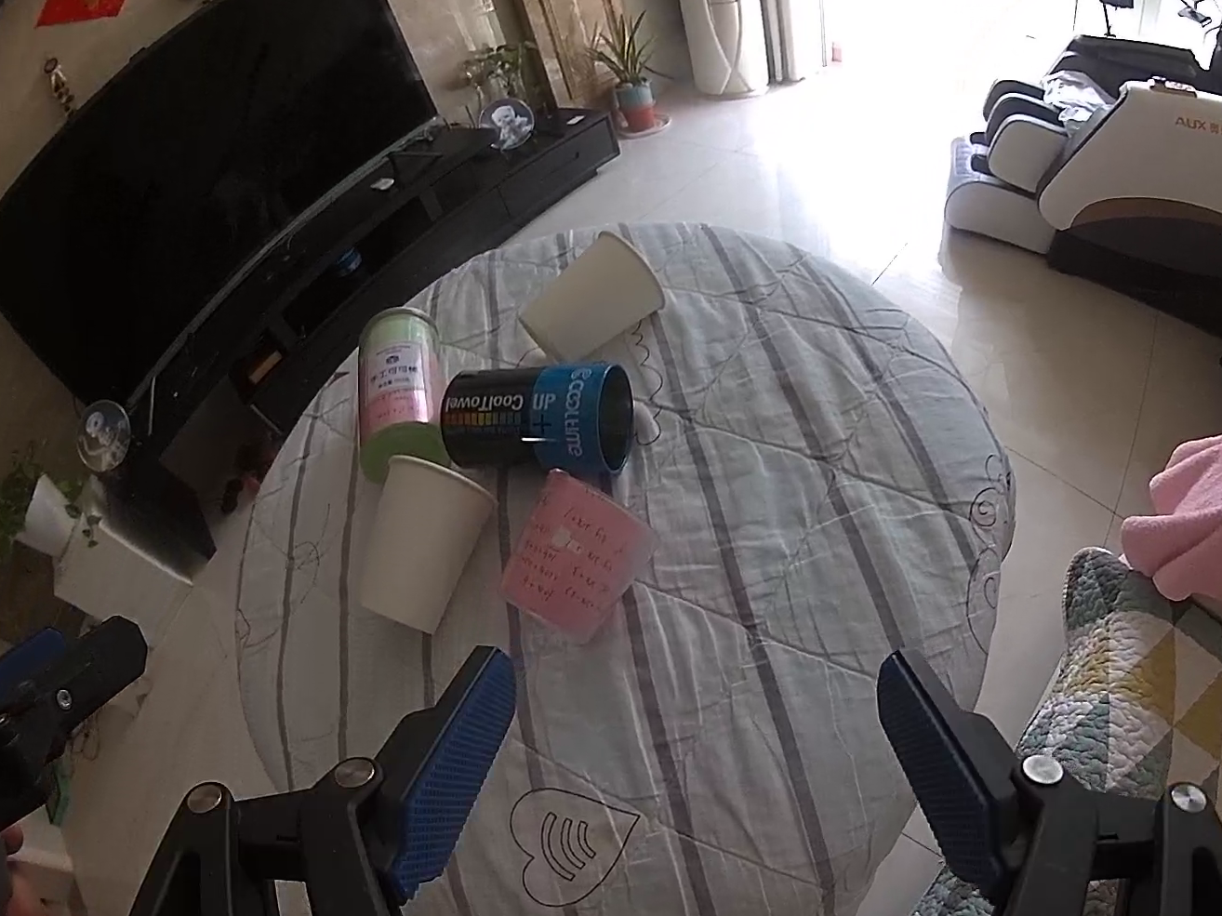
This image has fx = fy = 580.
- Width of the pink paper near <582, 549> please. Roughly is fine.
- 6 cm
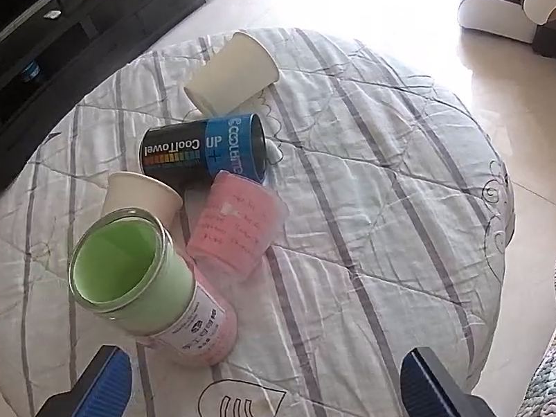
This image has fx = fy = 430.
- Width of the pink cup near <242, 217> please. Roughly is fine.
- 6 cm
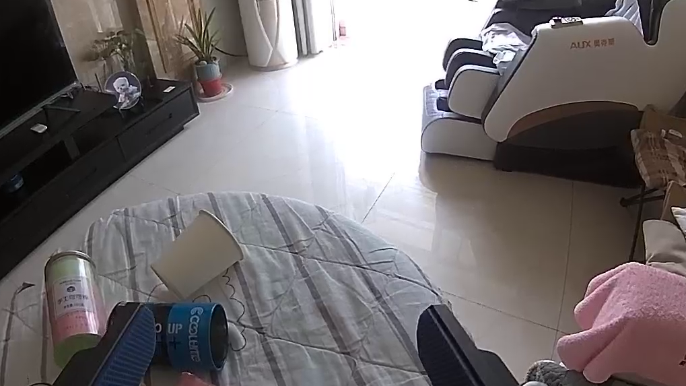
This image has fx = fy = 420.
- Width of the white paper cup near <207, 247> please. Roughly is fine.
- 6 cm
